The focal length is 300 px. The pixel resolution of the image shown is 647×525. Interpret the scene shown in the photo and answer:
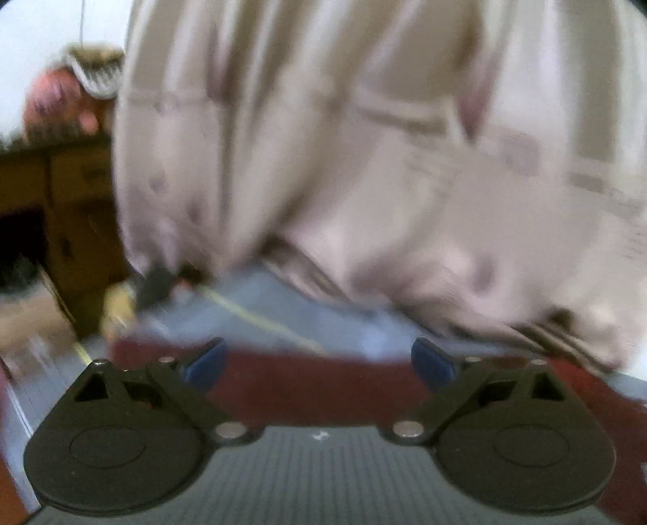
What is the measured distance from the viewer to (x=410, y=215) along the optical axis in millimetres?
389

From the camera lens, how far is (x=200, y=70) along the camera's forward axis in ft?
1.727

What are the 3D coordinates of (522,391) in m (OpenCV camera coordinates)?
(0.058, 0.036, 0.068)

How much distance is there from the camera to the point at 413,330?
1.451ft

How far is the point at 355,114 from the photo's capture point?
499 millimetres

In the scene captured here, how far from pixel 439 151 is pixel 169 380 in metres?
0.377

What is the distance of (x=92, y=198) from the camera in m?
0.618

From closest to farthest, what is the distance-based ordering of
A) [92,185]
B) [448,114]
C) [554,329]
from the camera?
[448,114] → [554,329] → [92,185]

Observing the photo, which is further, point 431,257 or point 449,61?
point 431,257

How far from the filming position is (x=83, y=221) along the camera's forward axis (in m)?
0.619

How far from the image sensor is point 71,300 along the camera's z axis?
65.3 centimetres

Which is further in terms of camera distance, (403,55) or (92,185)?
(92,185)

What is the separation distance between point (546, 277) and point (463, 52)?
0.380m

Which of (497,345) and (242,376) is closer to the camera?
(242,376)

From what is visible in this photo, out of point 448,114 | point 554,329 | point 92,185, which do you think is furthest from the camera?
point 92,185

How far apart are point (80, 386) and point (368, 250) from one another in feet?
1.282

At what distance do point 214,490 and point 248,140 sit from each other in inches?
19.64

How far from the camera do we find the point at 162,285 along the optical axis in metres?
0.710

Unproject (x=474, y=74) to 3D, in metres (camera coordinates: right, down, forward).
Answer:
(0.195, -0.248, 0.290)

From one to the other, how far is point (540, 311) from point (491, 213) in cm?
18.8

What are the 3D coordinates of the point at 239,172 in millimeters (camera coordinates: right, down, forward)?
(-141, -164, 484)

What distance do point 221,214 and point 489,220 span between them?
51.3cm

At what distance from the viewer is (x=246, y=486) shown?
0.138 feet
